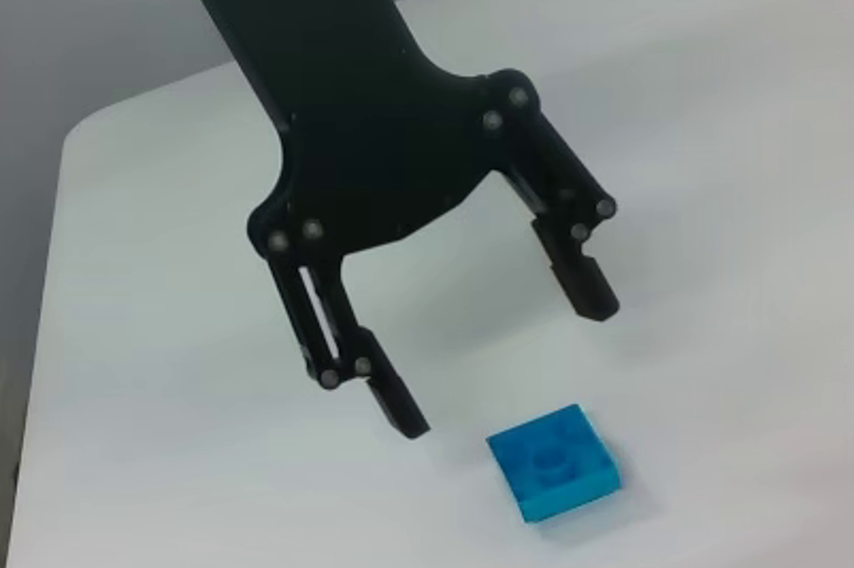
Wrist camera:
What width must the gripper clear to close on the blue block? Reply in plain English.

About 0.031 meters across.

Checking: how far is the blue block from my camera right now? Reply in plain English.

0.390 meters from the camera.

